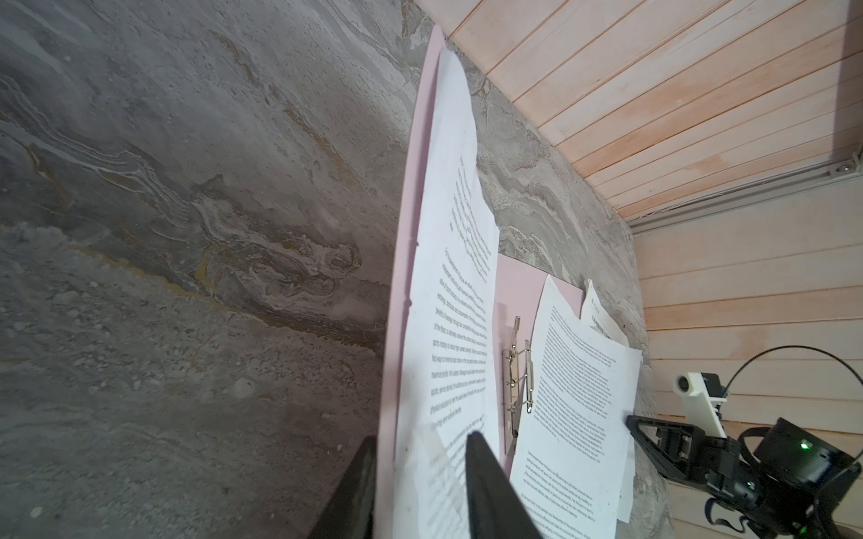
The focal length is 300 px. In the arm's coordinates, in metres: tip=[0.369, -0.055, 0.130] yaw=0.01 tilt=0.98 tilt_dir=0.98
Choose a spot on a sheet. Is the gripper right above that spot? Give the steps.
Sheet: at (571, 450)
Spot straight below the gripper: (408, 449)
Error right in the picture: about 0.348 m
Error up in the picture: about -0.065 m
Picture right, in the arm's axes = (cos(yaw), sin(yaw)) = (cos(0.01), sin(0.01)) = (1.000, 0.010)
Picture up, in the arm's axes = (-sin(yaw), cos(yaw)) = (-0.010, 1.000)
Move = error right * picture right + error up * picture up = 0.348 * (1.000, 0.010) + (-0.065) * (-0.010, 1.000) = (0.349, -0.062) m
New position = tip + move = (0.369, -0.055) + (0.349, -0.062) = (0.718, -0.117) m
Distance to move = sqrt(0.349^2 + (-0.062)^2) = 0.354 m
Lined up (within 0.02 m)? 0.354 >= 0.02, so no
